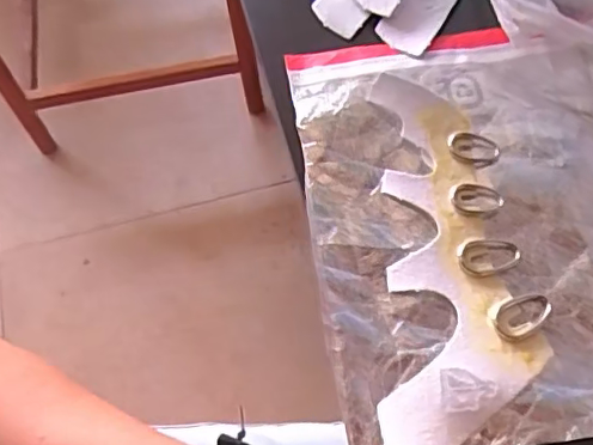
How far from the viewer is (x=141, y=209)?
1.219m

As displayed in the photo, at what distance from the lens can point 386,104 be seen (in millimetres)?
386

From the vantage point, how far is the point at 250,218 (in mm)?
1200

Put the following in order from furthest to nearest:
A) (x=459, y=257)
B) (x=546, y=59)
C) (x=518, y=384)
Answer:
(x=546, y=59)
(x=459, y=257)
(x=518, y=384)

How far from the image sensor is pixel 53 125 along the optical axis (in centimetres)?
126.4

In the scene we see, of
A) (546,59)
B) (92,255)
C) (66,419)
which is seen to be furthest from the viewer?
(92,255)

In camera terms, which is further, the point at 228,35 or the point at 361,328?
the point at 228,35

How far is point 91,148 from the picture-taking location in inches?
50.61

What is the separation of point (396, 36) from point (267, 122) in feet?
2.879

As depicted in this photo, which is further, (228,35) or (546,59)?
(228,35)

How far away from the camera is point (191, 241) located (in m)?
1.169

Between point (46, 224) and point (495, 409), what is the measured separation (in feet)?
3.518

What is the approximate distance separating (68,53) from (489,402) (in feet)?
4.251

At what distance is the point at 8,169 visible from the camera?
1283 mm

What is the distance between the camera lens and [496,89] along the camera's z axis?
0.399m

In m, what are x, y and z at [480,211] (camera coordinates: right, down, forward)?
(0.099, -0.006, 0.355)

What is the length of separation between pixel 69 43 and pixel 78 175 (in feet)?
1.003

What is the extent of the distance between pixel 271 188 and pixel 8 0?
2.298ft

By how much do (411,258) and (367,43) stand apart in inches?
6.01

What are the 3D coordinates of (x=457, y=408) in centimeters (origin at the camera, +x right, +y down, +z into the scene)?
(7.4, 8.5, 30.2)

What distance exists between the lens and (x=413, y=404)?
0.997 feet

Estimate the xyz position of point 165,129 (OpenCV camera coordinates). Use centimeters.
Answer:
(-25.1, -17.8, 130.0)
